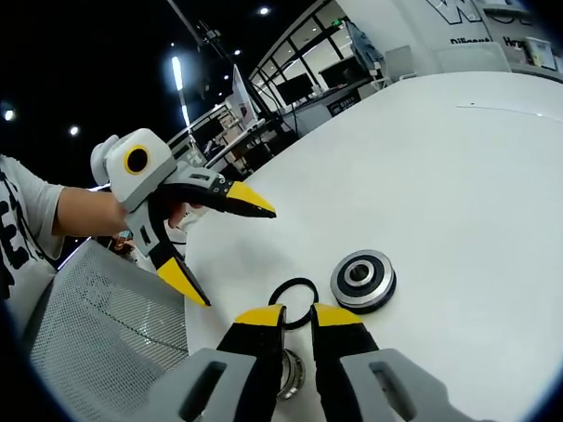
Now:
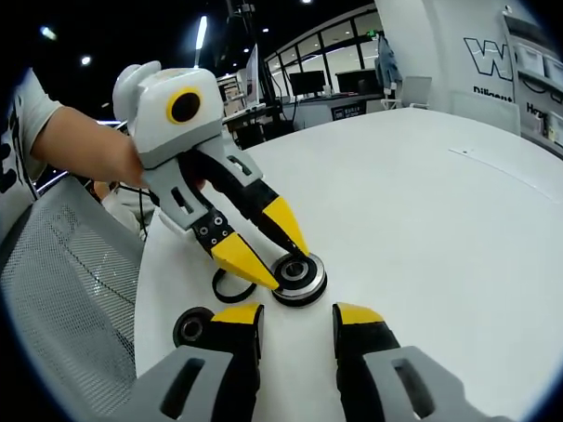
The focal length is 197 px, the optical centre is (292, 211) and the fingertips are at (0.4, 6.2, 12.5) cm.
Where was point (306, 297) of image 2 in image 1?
[378, 301]
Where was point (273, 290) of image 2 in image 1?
[339, 300]
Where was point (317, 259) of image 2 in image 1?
[380, 255]
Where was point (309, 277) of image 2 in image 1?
[377, 278]
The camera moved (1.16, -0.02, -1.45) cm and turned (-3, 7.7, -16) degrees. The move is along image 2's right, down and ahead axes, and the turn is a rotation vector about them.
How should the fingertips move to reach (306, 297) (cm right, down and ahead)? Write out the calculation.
Same point in image 1: (378, 301)
Lens distortion: too large to triangulate
Depth ≈ 12.5 cm
Right of the camera ≈ 0.9 cm
Down from the camera ≈ 5.9 cm
From the fingertips = (right, down, depth) - fingertips = (0.9, 5.9, 12.5) - (0.4, 6.2, 12.5) = (0.5, -0.3, 0.0) cm
Between the fingers? yes
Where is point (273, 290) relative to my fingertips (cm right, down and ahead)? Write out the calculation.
Same point in image 1: (339, 300)
Lens distortion: too large to triangulate
Depth ≈ 13.1 cm
Right of the camera ≈ -1.3 cm
Down from the camera ≈ 5.5 cm
From the fingertips = (right, down, depth) - fingertips = (-1.3, 5.5, 13.1) - (0.4, 6.2, 12.5) = (-1.7, -0.7, 0.6) cm
Between the fingers? maybe
